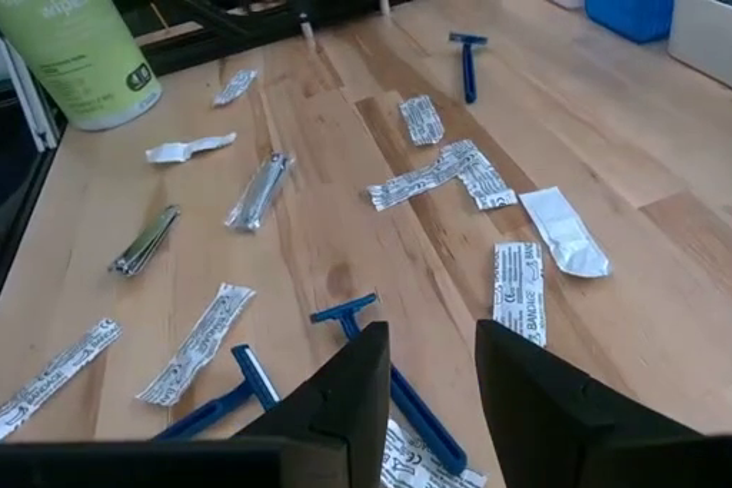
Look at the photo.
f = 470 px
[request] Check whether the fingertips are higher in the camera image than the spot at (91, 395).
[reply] Yes.
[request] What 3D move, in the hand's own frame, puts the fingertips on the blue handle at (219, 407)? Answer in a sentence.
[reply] The gripper should go 10.5cm left, 10.6cm down and 10.7cm forward.
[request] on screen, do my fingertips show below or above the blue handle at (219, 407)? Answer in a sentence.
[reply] The fingertips appear above the blue handle at (219, 407) in the image.
